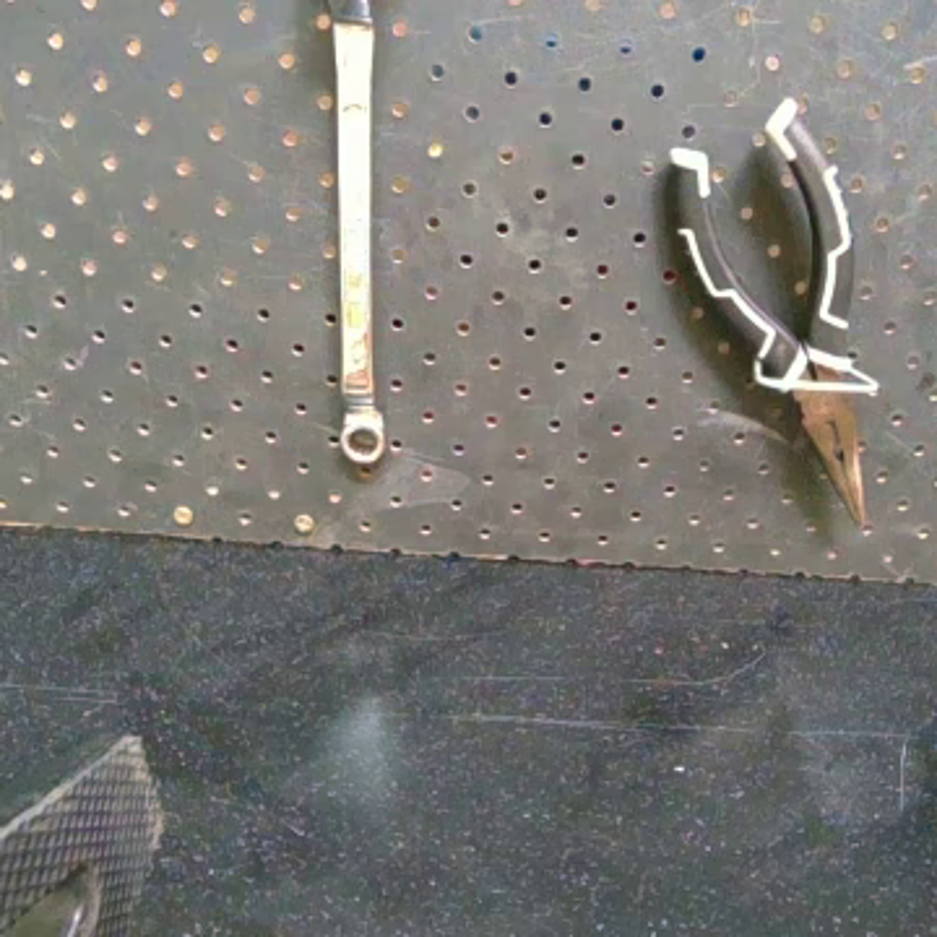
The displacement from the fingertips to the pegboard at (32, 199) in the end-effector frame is 19.6 cm left, 2.8 cm up and 24.6 cm forward.
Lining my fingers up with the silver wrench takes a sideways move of 8.0 cm left.
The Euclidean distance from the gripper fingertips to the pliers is 26.9 cm.
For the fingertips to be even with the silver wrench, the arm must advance 25.0 cm.
